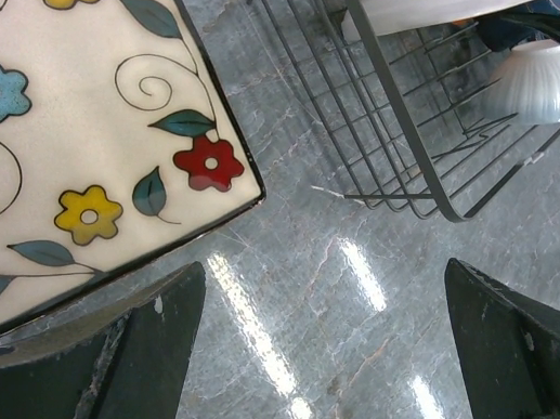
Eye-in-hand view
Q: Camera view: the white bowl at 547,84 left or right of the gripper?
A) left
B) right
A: B
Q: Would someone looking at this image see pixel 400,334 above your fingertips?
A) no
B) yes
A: A
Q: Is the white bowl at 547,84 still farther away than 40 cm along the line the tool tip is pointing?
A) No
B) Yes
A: A
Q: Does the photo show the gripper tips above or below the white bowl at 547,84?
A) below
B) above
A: A
